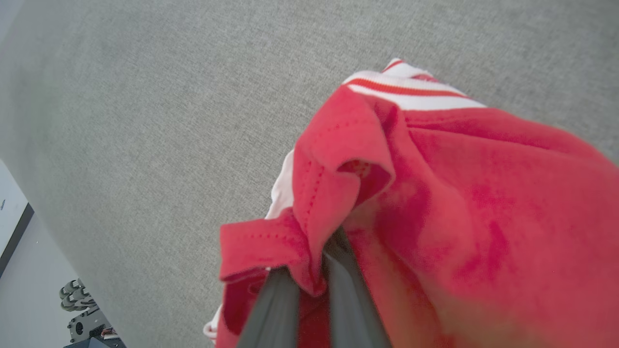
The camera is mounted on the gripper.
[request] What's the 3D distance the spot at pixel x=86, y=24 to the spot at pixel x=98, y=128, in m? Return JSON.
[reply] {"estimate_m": 0.131}
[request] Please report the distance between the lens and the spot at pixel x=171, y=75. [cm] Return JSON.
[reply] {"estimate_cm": 17.2}
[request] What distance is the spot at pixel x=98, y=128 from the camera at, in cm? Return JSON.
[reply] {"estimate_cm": 19.4}
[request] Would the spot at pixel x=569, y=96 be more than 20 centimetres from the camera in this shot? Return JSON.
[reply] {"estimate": false}
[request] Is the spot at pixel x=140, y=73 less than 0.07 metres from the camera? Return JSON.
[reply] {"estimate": false}
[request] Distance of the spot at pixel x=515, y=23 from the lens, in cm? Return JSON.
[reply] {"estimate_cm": 11.4}
